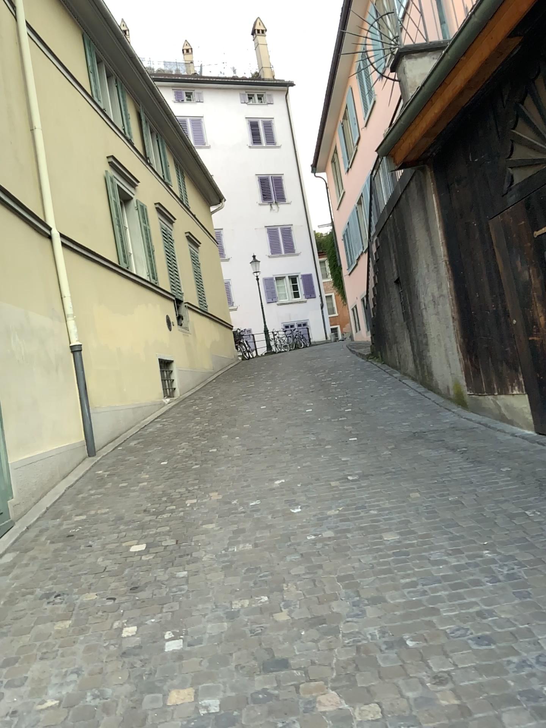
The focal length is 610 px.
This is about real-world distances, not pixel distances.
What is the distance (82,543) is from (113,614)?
143 cm

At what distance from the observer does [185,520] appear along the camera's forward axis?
469 cm

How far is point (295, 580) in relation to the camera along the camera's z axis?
3.32 m

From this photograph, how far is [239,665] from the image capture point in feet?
8.40

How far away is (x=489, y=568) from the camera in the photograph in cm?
316

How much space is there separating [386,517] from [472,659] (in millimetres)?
1722

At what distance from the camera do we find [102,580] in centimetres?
369

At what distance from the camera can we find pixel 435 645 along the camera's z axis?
2520 mm

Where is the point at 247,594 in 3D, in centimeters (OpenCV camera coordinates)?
(-14, 123, 322)

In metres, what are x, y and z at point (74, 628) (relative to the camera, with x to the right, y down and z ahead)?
(-1.02, 1.35, 3.08)

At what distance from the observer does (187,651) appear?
2725mm

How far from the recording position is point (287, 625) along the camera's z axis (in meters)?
2.83

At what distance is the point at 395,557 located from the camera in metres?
3.45

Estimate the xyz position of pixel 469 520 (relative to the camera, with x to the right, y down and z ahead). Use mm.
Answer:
(1240, 1007, 3859)
